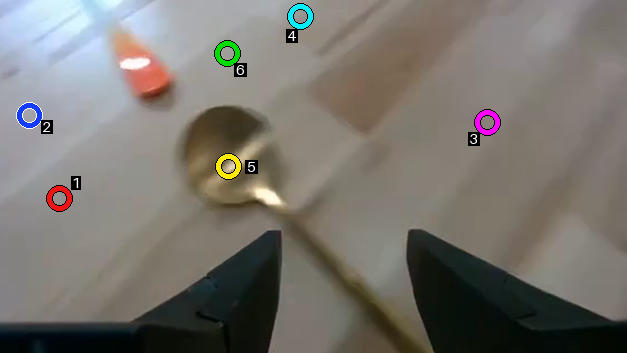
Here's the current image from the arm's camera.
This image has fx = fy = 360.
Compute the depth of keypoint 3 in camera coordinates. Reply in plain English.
It's 17.2cm away.
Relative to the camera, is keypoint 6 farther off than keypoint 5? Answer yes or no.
yes
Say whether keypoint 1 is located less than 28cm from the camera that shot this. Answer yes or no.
yes
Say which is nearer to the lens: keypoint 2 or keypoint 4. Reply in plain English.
Keypoint 2.
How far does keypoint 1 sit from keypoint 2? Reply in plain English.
I get 4.5cm.
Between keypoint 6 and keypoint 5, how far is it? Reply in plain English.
It comes to 6.3cm.
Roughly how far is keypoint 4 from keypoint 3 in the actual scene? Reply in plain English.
~10.9cm
